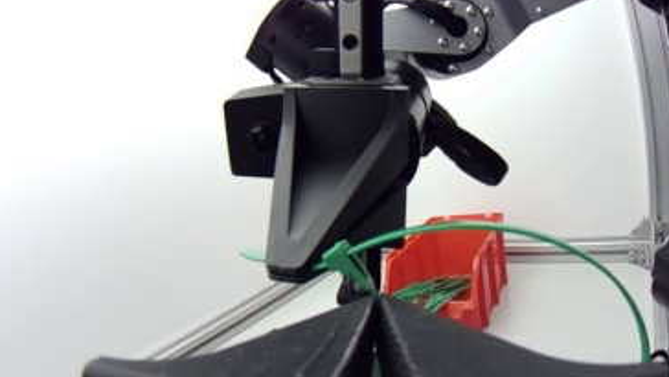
### For this image, determine the depth of pixel <192, 157>. Answer in mm.
Approximately 750 mm.

### Of pixel <528, 333> and pixel <195, 256>, which one is farther from the camera?
Pixel <195, 256>.

### Camera distance of pixel <456, 236>, in mm?
Approximately 721 mm.

